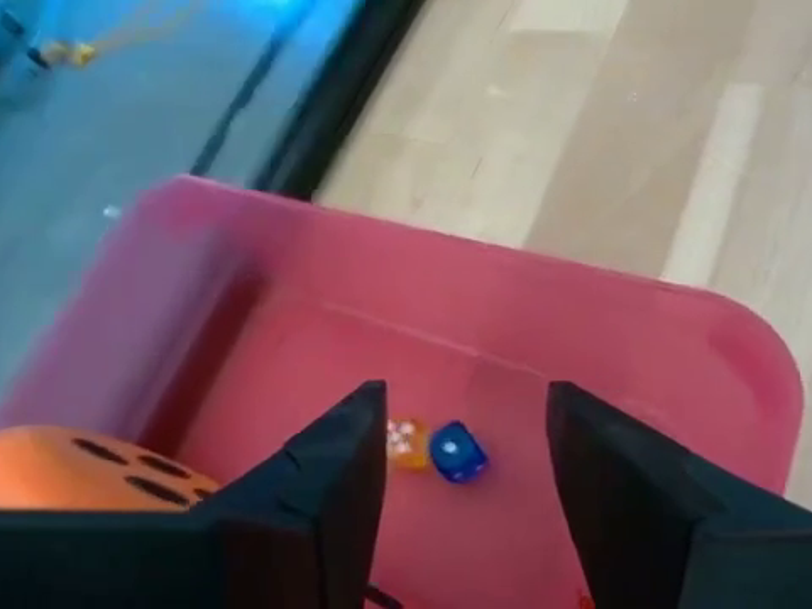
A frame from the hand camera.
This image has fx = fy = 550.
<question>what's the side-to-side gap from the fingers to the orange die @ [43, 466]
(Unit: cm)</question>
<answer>Seen from the wrist camera, the orange die @ [43, 466] is offset from the fingertips by 8.5 cm left.</answer>
